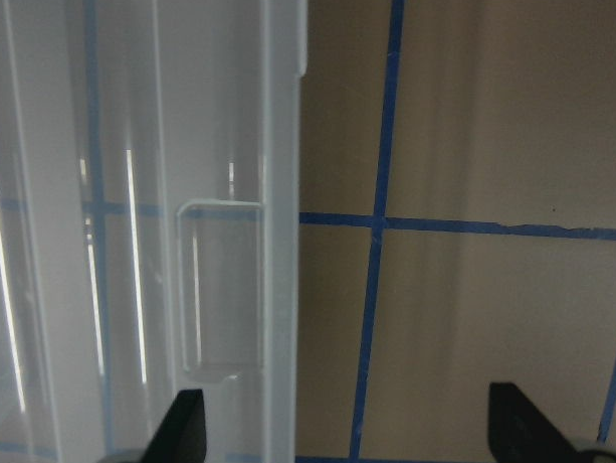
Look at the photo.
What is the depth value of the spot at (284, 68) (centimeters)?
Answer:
18 cm
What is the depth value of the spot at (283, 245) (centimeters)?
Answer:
20 cm
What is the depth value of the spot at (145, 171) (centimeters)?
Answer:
39 cm
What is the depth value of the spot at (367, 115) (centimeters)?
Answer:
38 cm
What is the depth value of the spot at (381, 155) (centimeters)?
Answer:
39 cm
